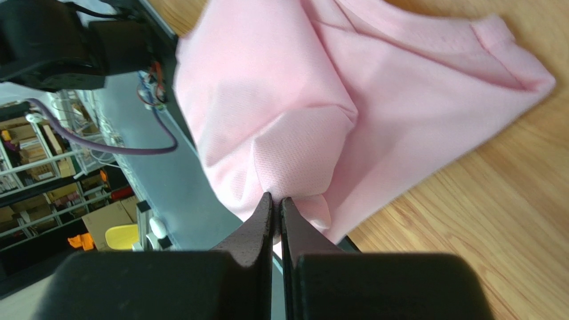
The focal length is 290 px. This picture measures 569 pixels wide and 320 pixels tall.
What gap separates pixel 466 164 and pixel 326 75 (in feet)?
0.302

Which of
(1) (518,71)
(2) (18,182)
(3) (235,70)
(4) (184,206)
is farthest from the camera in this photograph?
(2) (18,182)

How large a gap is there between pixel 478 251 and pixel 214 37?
236 millimetres

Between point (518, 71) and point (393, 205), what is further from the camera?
point (393, 205)

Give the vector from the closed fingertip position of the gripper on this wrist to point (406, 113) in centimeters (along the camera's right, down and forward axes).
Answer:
(6.9, -4.2, 0.7)

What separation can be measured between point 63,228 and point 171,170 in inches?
182.98

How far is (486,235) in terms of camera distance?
0.513 ft

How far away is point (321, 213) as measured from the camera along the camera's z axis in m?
0.151

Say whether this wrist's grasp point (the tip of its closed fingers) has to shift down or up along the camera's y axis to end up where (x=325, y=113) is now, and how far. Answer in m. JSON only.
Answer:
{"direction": "up", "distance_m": 0.043}

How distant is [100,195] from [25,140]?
118.8 cm

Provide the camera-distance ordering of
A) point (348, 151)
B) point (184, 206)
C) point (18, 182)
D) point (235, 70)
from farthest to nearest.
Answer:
1. point (18, 182)
2. point (184, 206)
3. point (235, 70)
4. point (348, 151)

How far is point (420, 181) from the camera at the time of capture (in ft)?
0.570

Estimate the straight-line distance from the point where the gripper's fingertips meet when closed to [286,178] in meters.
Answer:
0.015

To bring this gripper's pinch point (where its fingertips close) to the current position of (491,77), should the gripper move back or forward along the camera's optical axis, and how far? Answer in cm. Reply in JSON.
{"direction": "back", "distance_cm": 2.5}

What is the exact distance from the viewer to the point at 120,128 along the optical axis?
2.191ft

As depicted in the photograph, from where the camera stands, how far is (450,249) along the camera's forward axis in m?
0.175

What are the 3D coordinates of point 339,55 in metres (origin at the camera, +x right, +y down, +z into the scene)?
(0.035, -0.062, 0.170)

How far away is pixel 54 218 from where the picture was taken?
160.77 inches

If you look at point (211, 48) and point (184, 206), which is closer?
point (211, 48)

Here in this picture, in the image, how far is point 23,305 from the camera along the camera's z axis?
2952mm

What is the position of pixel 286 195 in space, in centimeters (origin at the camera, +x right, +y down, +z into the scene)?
(0.2, 1.7, 13.6)

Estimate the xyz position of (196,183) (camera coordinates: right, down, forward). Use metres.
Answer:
(-0.128, 0.038, 0.437)

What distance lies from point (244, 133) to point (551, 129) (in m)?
0.185

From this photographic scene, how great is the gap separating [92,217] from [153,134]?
4.293m

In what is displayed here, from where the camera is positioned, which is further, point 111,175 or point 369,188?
point 111,175

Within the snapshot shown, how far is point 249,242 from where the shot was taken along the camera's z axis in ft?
0.264

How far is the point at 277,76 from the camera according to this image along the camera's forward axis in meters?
0.200
